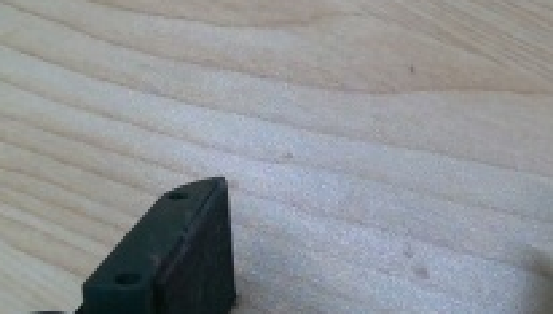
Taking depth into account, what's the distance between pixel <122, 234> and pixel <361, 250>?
47 mm.
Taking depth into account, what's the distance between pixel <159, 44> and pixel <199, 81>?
16 mm.
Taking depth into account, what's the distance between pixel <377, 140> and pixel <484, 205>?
26 mm.
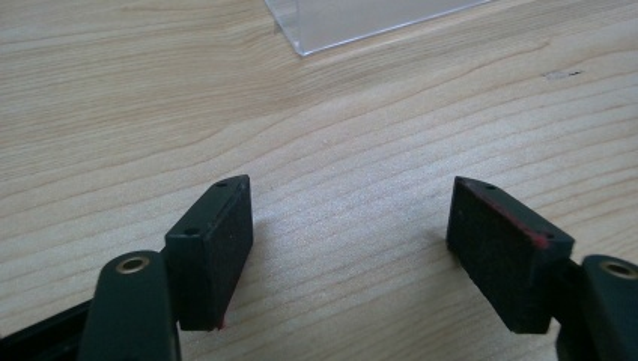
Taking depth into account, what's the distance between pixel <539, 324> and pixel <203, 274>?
84 mm.
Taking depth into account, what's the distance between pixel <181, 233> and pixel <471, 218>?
95 mm.
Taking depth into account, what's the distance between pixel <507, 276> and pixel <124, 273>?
95 mm.
